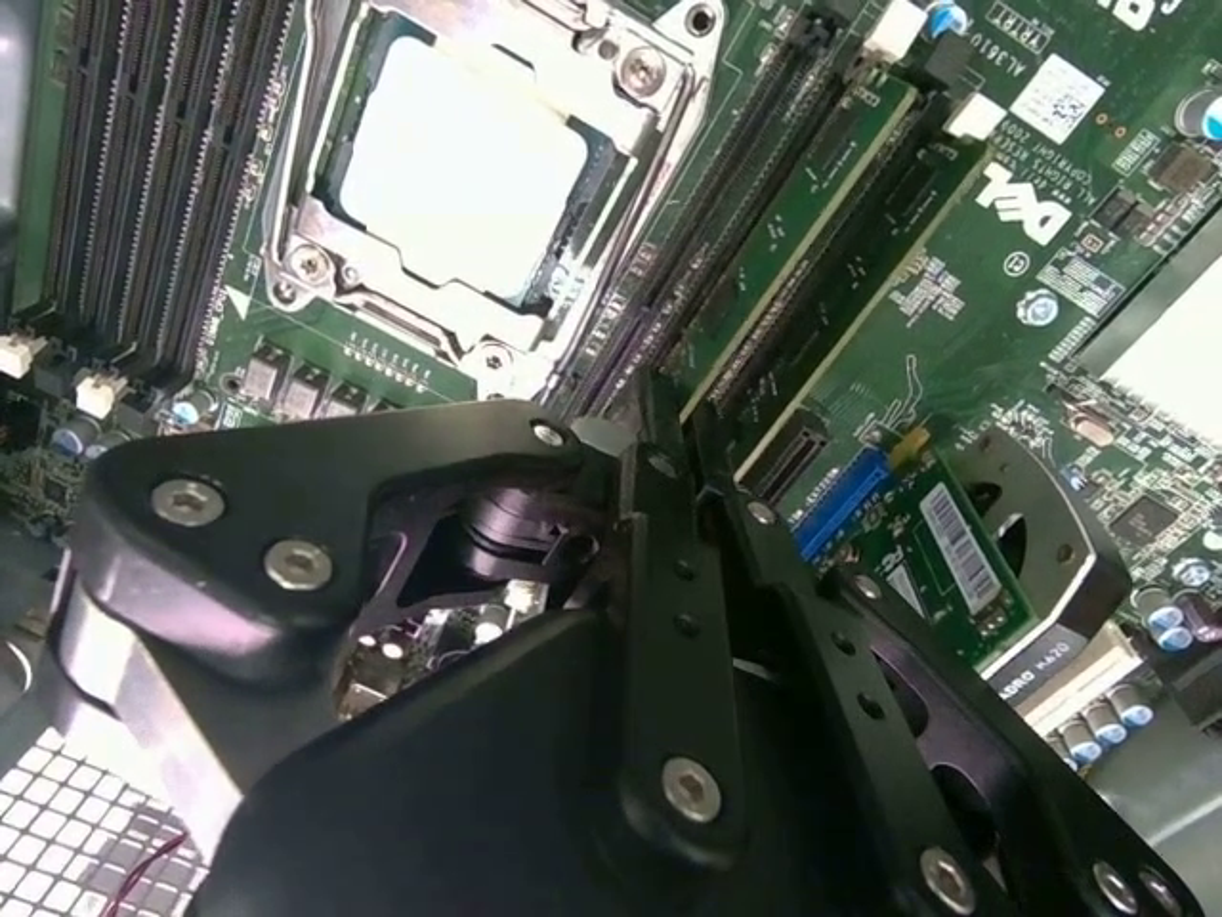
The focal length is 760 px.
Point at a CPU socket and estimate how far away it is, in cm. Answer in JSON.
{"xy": [493, 144], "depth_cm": 15.0}
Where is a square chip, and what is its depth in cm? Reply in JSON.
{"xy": [1148, 516], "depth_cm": 18.5}
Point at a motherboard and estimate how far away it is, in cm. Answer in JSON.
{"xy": [905, 234], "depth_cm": 13.3}
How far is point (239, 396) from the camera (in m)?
0.19
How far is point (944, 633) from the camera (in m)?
0.13
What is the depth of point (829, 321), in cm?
14.8
